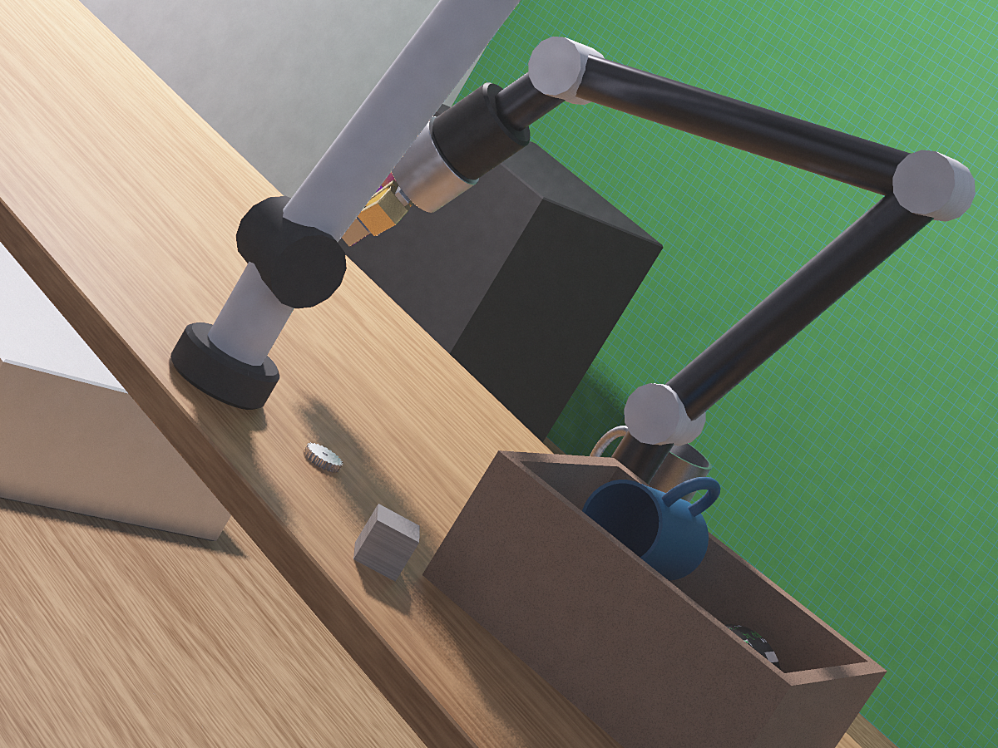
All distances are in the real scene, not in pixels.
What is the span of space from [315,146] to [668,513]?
428.8 cm

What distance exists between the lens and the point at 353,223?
2106 mm

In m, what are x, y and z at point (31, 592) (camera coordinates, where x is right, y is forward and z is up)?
(-0.703, 3.382, -0.329)

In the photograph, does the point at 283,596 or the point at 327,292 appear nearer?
the point at 327,292

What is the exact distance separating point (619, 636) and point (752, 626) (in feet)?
0.619

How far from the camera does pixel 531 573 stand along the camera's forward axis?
1.738m

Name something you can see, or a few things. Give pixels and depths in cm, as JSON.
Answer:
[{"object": "block", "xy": [387, 543], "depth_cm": 173.1}, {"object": "mug", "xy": [639, 522], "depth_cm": 185.4}]

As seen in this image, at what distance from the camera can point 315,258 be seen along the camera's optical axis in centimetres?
187.3

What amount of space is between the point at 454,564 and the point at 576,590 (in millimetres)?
110

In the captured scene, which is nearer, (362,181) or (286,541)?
(286,541)

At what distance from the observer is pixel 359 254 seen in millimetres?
5049

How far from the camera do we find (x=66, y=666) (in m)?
3.232

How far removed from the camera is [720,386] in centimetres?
194.2

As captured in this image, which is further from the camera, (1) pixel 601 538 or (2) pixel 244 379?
(2) pixel 244 379

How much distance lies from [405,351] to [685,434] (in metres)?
0.481

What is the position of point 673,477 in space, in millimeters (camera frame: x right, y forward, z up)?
(162, 2091, -96)

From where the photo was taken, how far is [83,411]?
3.623m

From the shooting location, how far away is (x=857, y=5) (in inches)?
213.58
